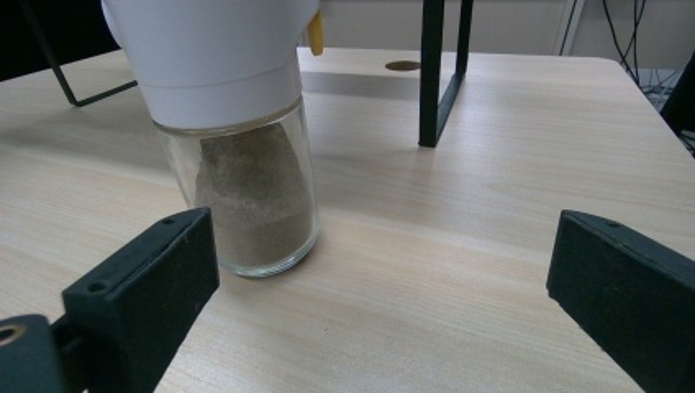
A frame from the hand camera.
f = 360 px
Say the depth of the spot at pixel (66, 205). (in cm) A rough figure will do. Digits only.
23
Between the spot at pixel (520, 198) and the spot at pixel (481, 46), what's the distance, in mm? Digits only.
1343
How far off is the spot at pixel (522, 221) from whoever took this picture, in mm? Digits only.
189
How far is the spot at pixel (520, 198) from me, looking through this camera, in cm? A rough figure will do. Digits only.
21
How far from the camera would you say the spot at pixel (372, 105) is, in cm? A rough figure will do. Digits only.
33
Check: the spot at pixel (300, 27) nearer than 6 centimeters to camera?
No.
